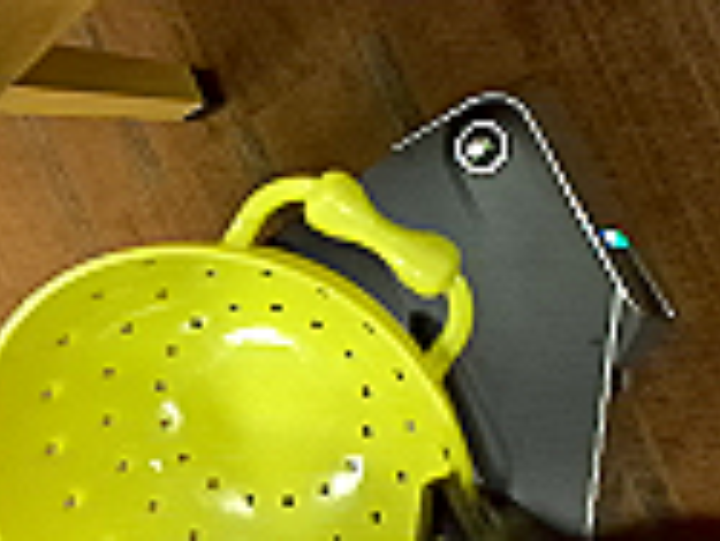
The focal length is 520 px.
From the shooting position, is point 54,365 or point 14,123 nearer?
point 54,365

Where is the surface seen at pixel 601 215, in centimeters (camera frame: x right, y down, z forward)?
(25.3, -5.7, 53.4)

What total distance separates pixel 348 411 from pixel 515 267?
0.43 m

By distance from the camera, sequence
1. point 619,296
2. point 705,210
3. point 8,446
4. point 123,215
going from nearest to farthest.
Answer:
point 8,446
point 619,296
point 705,210
point 123,215

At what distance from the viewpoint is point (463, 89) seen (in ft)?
2.66

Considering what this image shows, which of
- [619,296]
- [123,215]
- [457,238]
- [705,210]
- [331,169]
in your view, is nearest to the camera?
[619,296]

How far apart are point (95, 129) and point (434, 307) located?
3.478 ft

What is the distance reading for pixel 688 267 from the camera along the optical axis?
71.6cm

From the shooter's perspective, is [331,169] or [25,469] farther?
[331,169]

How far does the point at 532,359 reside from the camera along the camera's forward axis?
0.55 meters

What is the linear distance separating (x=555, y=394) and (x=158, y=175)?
995 millimetres

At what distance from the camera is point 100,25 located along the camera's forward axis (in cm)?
117.2

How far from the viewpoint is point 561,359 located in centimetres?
52.9

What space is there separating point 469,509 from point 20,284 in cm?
186.7

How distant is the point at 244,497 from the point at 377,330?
66mm

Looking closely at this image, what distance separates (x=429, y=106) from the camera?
0.84 meters

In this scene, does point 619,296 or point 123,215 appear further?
point 123,215

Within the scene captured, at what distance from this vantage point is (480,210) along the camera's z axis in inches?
21.47

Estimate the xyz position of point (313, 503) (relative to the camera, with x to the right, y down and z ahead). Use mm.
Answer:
(-13, 67, 149)

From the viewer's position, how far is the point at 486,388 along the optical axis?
58.9 centimetres

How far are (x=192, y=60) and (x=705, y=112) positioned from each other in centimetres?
91.0

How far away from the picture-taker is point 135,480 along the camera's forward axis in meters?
0.15

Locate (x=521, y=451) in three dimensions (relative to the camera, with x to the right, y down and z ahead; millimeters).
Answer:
(183, 206, 584)
